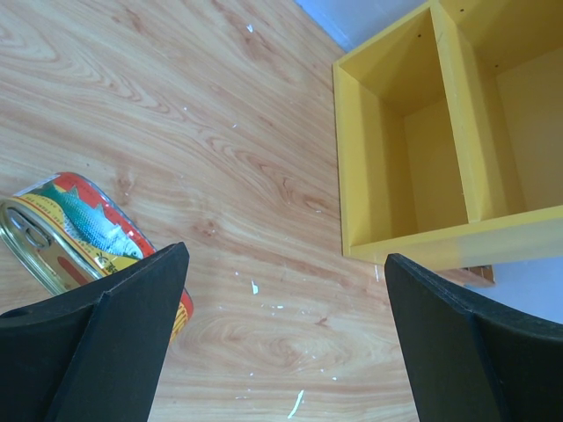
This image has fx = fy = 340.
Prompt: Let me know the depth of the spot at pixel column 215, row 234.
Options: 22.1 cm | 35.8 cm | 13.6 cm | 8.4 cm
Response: 35.8 cm

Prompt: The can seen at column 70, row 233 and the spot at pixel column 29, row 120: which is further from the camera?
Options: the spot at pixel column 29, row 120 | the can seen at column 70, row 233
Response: the spot at pixel column 29, row 120

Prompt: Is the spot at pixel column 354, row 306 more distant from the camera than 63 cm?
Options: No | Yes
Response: No

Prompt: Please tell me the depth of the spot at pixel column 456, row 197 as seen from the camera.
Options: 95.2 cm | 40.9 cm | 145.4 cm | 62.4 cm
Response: 62.4 cm

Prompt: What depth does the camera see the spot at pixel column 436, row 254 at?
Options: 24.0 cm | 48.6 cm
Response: 48.6 cm

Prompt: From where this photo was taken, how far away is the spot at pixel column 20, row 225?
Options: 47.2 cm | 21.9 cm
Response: 21.9 cm

